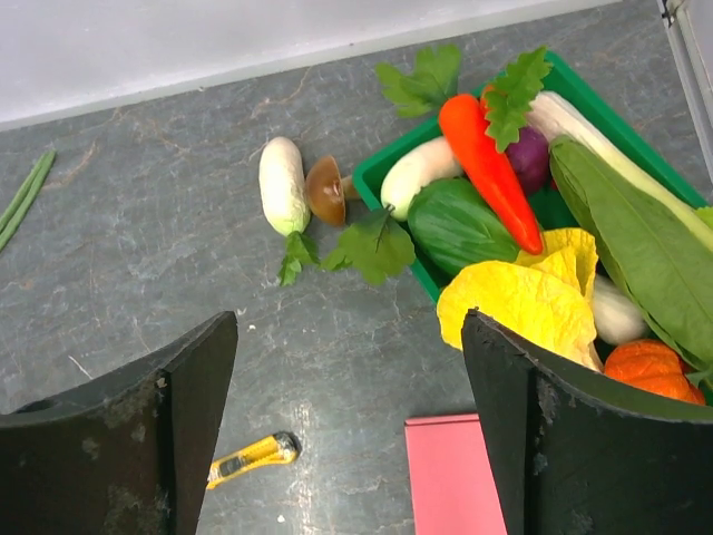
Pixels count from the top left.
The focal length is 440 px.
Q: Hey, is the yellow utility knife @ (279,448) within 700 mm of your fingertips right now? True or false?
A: true
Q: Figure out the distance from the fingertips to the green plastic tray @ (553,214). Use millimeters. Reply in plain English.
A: From the fingertips, the distance to the green plastic tray @ (553,214) comes to 368 mm.
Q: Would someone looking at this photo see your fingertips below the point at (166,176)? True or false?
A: True.
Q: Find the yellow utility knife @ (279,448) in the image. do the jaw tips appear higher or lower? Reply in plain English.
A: The jaw tips are higher in the image.
